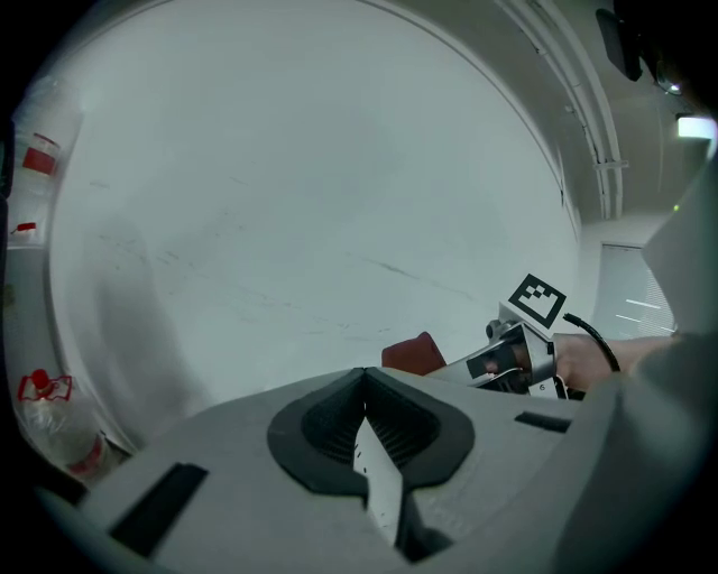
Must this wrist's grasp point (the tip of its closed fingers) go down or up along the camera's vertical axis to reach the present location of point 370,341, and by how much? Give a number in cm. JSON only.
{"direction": "down", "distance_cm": 6.7}

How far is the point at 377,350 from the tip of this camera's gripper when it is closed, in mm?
276

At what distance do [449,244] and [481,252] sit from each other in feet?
0.46

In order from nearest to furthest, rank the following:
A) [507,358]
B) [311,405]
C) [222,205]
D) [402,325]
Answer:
[311,405], [507,358], [222,205], [402,325]

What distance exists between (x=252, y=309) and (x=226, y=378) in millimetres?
173

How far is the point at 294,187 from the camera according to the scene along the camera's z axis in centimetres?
26.2

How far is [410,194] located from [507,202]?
16.56 inches

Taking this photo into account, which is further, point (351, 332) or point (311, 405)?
point (351, 332)

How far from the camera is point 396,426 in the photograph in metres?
0.07

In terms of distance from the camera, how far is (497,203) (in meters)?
0.42

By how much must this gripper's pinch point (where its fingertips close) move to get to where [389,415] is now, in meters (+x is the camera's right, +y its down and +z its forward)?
(0.008, 0.016, -0.033)

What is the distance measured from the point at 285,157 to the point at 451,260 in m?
0.42

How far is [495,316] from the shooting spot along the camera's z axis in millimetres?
500

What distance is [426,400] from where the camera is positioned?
63mm

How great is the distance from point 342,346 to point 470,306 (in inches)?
14.94

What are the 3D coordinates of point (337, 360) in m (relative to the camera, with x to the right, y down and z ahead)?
(-0.048, 0.158, 0.341)

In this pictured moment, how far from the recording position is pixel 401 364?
187 mm

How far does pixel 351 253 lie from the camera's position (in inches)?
12.36

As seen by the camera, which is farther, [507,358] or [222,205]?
[222,205]

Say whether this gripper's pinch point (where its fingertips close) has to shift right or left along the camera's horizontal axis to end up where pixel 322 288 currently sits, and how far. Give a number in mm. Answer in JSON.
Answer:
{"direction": "left", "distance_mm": 77}

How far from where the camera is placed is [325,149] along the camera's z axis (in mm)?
263

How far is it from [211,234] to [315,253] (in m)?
0.19

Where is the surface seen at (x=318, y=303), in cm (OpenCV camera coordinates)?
(-7.8, 3.2, 31.1)

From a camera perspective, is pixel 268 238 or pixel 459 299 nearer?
pixel 268 238

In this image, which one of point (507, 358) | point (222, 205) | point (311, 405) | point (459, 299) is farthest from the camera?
point (459, 299)

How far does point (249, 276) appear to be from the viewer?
26.6cm

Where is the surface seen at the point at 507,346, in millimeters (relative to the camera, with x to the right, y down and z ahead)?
(150, 62, 135)
